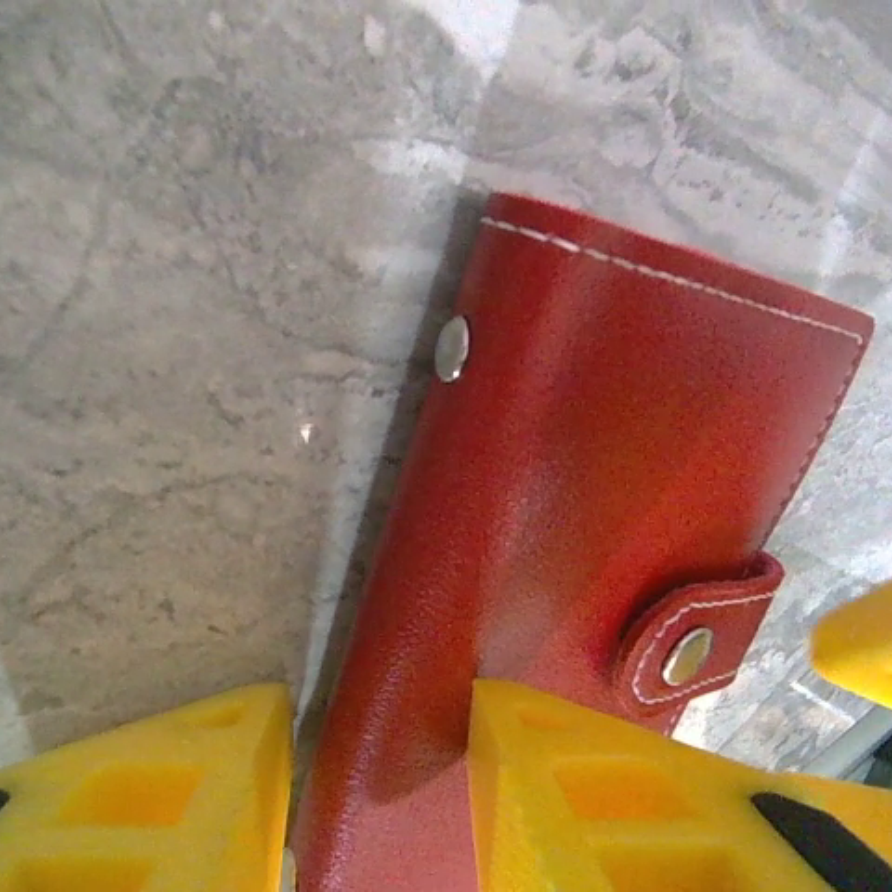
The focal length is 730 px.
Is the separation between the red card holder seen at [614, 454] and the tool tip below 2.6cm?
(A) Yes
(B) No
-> (B)
